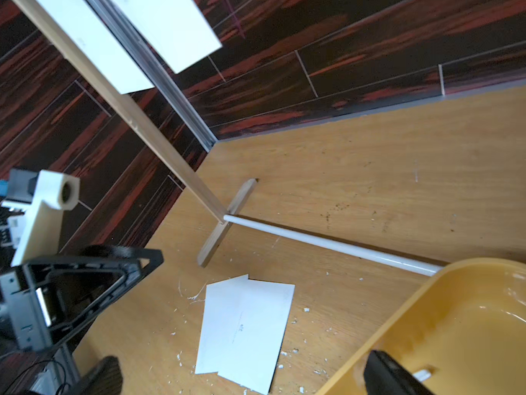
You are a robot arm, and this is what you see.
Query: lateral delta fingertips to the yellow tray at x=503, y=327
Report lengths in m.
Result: right: 0.241 metres
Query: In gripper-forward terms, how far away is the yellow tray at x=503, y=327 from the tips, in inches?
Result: roughly 4.3 inches
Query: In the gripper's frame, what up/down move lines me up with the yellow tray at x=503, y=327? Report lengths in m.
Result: down: 0.099 metres
